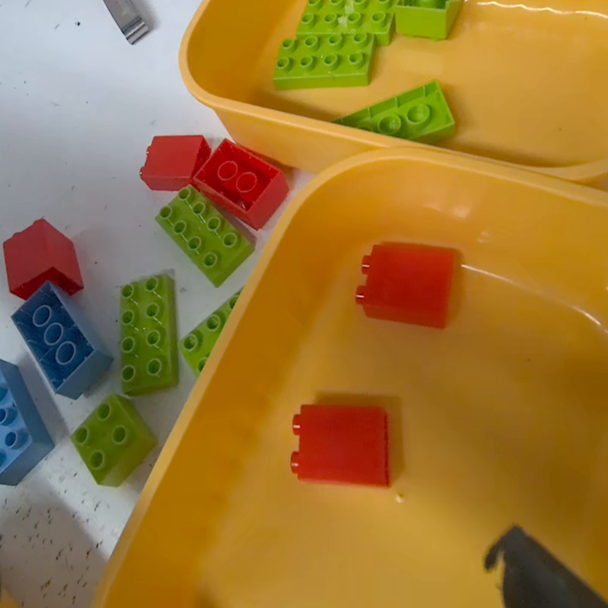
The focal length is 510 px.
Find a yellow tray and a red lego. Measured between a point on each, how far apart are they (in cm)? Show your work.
Yellow tray: at (296, 604), depth ~ 22.2 cm
Red lego: at (412, 272), depth ~ 24.6 cm
Offset in the image plane ~ 14.8 cm
Depth offset = 24.6 - 22.2 = 2.4 cm
Distance = sqrt(offset in the image plane**2 + depth offset**2) = sqrt(14.8**2 + 2.4**2) = 15.0 cm
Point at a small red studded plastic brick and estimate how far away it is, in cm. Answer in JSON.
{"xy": [40, 256], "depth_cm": 31.5}
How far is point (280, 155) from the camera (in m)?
0.295
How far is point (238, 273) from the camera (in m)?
0.301
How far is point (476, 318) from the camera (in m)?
0.243
